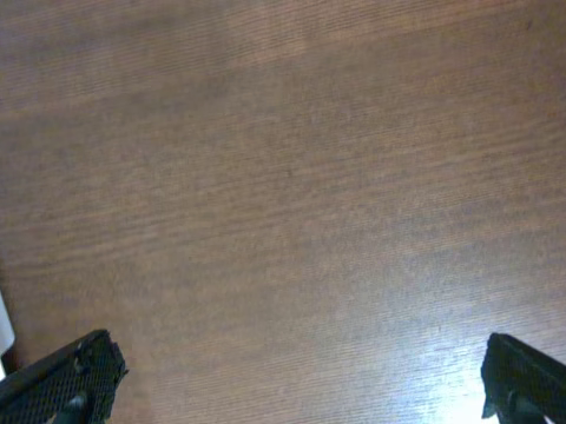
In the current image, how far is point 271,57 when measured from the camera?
10.15 inches

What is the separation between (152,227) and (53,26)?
160mm

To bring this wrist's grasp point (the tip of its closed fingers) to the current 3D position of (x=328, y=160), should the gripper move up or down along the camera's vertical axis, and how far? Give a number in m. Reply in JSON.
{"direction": "up", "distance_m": 0.068}

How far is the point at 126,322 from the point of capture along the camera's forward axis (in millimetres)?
267

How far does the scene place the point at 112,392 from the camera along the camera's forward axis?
0.095 m

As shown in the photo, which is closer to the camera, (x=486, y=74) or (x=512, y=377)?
(x=512, y=377)

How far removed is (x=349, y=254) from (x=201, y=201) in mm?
106

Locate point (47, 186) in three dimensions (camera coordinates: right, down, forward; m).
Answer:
(-0.165, -0.018, 0.273)

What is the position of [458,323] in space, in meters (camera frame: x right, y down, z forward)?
(0.114, 0.072, 0.243)

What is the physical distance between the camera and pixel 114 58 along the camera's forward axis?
0.269 meters

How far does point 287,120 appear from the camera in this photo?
256mm

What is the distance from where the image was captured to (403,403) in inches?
9.70

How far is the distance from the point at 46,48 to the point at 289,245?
8.69 inches

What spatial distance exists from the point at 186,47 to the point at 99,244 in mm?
148

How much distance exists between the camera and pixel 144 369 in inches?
10.43

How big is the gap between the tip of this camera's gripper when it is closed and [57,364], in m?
0.051

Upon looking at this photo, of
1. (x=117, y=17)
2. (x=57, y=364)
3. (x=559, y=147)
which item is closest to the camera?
(x=57, y=364)

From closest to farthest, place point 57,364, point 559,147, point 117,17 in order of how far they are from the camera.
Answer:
1. point 57,364
2. point 559,147
3. point 117,17

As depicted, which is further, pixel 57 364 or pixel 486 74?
pixel 486 74

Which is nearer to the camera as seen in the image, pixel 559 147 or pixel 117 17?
pixel 559 147

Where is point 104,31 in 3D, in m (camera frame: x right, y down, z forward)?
(-0.125, -0.127, 0.270)

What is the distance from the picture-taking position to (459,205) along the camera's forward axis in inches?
9.60

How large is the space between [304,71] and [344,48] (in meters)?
0.030

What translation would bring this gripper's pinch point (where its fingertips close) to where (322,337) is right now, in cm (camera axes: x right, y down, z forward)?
(2.3, 4.9, 15.8)

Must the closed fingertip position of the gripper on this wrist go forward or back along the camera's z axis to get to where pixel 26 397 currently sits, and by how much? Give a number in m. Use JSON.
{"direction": "back", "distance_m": 0.029}

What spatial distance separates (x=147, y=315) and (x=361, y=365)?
0.485 ft

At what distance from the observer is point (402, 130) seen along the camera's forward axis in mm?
248
